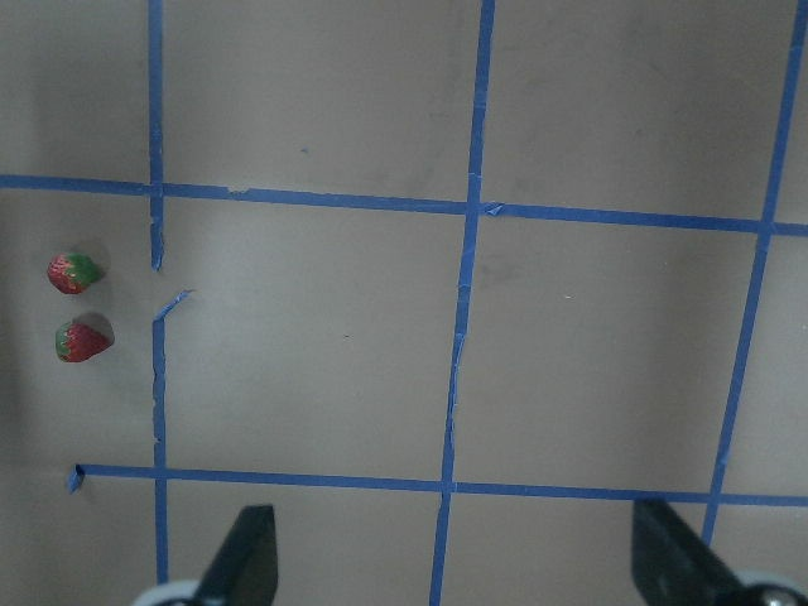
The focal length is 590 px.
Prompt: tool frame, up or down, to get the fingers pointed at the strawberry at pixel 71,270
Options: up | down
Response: up

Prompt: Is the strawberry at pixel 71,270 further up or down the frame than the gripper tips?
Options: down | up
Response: up

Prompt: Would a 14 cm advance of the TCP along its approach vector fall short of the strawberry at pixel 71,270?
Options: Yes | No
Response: Yes

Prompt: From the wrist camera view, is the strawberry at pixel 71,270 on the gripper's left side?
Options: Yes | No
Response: Yes

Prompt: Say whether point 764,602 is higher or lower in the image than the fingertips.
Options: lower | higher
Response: lower

